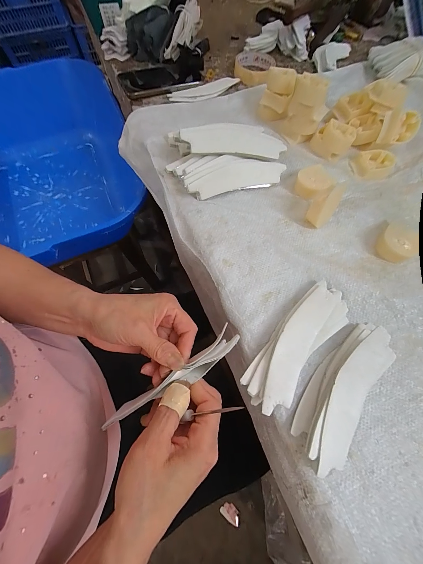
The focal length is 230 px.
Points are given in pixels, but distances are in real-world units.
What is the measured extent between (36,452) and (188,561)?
2.908 ft

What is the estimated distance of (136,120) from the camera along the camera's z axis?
413mm

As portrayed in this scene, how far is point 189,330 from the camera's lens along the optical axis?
224mm

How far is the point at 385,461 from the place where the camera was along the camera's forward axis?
22.7cm

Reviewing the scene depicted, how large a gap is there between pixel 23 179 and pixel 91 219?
10.67 inches

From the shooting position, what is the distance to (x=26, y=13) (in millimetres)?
1170

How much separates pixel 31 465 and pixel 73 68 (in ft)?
2.84

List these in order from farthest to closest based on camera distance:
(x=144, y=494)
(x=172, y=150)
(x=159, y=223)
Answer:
(x=159, y=223), (x=172, y=150), (x=144, y=494)

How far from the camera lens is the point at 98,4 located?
45.4 centimetres

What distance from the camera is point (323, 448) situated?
21.4 centimetres

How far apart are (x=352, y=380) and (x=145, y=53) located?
2.336 ft

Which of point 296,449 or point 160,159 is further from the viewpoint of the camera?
point 160,159

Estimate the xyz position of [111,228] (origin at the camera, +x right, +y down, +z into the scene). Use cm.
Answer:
(-19.3, -10.3, 44.0)

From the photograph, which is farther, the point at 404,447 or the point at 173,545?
the point at 173,545

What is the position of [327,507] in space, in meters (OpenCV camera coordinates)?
(0.108, 0.209, 0.212)

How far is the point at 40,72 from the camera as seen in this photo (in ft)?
2.09

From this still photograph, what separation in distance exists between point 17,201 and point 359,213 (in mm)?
853

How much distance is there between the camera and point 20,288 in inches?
8.99

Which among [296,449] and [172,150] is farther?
[172,150]

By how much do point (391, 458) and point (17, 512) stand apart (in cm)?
32.7

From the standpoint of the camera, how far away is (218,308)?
1.002 ft

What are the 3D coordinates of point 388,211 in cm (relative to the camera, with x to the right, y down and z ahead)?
(26.9, -10.8, 34.7)

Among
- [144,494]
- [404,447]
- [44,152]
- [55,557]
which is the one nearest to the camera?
[144,494]
